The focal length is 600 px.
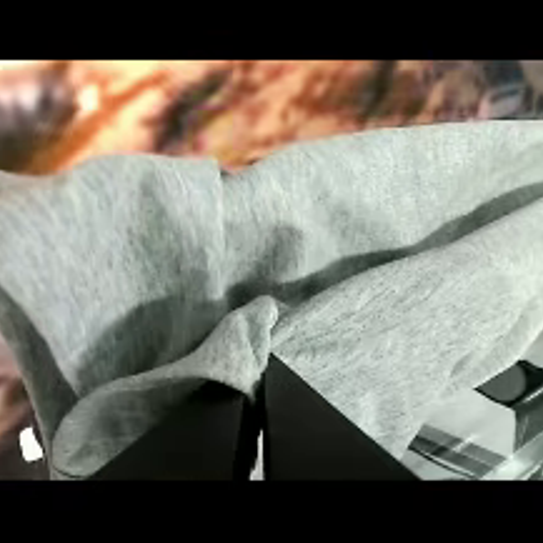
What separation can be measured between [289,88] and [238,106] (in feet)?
0.064

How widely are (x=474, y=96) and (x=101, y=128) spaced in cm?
16.1

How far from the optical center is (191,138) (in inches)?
7.01

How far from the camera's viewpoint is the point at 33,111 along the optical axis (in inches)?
5.87

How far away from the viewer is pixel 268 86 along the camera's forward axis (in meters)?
0.188

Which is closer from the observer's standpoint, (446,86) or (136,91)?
(136,91)

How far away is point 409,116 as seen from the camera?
0.231 m

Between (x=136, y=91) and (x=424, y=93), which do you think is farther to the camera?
(x=424, y=93)

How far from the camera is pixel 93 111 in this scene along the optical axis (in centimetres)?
15.8

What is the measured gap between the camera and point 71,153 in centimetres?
15.8

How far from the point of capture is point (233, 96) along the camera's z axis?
0.181 metres

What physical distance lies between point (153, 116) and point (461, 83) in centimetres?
13.6

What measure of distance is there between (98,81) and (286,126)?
6.5cm

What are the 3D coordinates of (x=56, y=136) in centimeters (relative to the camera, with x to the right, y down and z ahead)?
(-5.6, -3.5, 15.4)

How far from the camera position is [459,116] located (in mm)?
251

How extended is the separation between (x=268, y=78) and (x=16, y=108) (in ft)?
0.251

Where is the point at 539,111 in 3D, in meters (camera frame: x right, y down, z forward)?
(0.125, -0.075, 0.285)

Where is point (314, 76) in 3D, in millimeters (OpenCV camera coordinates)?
(14, -63, 197)

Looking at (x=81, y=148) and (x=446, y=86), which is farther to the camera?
(x=446, y=86)

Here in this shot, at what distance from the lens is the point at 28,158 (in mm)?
152
